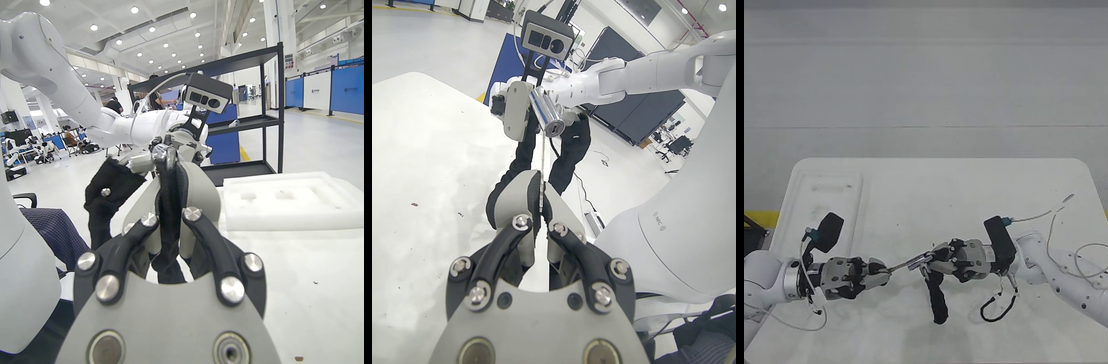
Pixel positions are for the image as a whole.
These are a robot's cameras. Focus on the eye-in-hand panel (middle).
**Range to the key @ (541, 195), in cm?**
Roughly 12.0 centimeters.

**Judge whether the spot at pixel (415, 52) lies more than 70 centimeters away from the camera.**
Yes

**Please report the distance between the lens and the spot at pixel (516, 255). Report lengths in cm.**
It's 8.3 centimeters away.

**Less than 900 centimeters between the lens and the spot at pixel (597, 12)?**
Yes

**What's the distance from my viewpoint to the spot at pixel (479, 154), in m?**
Maybe 0.454 meters.

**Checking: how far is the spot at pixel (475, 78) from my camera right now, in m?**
2.174 meters.

